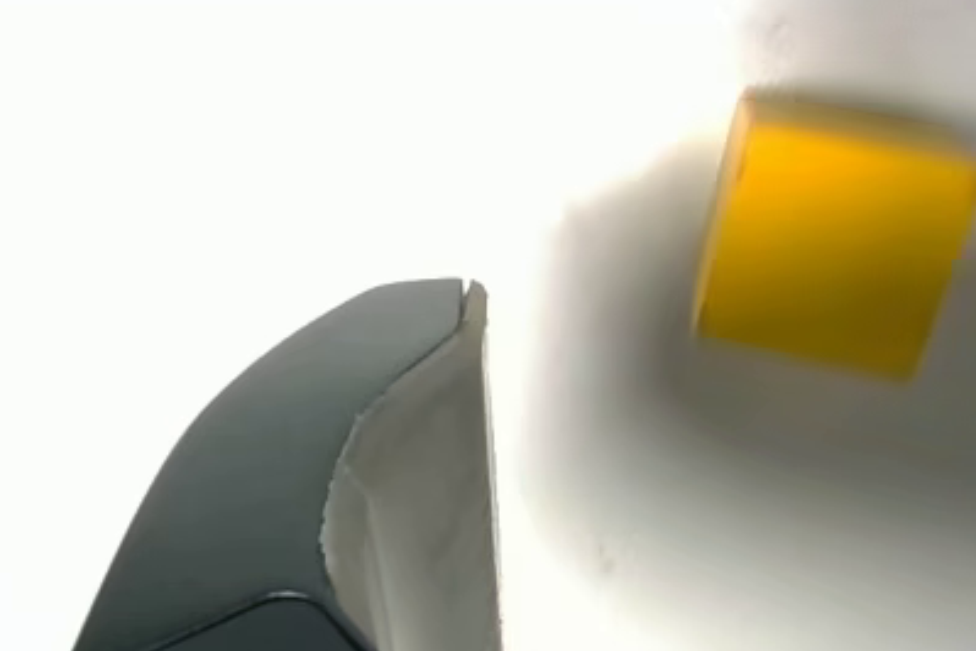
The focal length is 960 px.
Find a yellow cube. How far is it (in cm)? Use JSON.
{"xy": [842, 216], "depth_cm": 17.3}
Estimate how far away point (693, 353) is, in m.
0.219
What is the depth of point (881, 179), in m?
0.169
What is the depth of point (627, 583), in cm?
24.9
